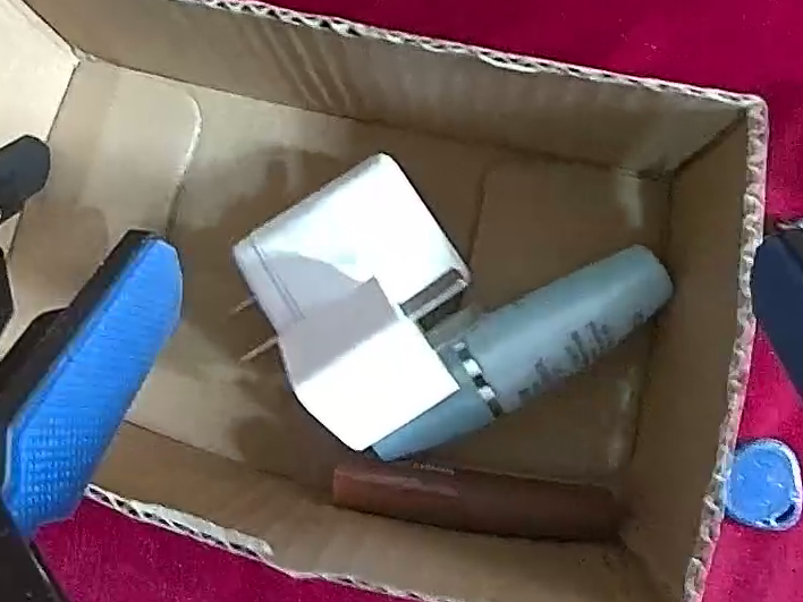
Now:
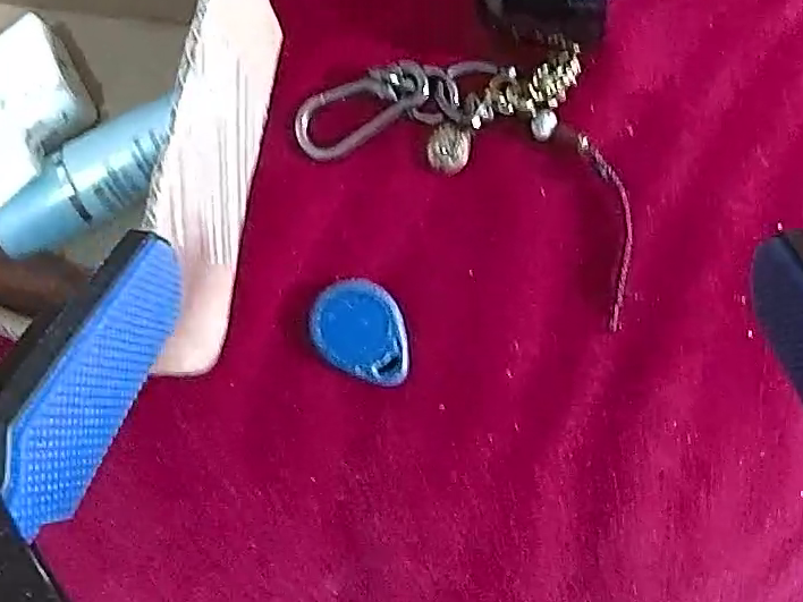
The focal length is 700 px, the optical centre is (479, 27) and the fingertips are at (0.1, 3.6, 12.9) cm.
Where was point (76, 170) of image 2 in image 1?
[494, 368]
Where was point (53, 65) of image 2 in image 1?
[435, 227]
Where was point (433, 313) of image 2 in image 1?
out of view
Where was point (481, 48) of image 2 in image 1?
out of view
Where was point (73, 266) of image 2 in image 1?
[473, 467]
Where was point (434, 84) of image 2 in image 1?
out of view
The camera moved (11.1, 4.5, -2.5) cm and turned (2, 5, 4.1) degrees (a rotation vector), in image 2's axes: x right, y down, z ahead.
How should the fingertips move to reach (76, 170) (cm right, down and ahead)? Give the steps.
Same point in image 1: (494, 368)
Lens distortion: too large to triangulate
Depth by eye ≈ 17.3 cm
Right of the camera ≈ -11.5 cm
Down from the camera ≈ 4.1 cm
From the fingertips = (right, down, depth) − fingertips = (-11.5, 4.1, 17.3) − (0.1, 3.6, 12.9) = (-11.6, 0.5, 4.4) cm
Between the fingers? no
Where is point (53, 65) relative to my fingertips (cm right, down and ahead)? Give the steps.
Same point in image 1: (435, 227)
Lens distortion: too large to triangulate
Depth by eye ≈ 19.1 cm
Right of the camera ≈ -13.4 cm
Down from the camera ≈ 1.2 cm
From the fingertips = (right, down, depth) − fingertips = (-13.4, 1.2, 19.1) − (0.1, 3.6, 12.9) = (-13.5, -2.4, 6.2) cm
Between the fingers? no
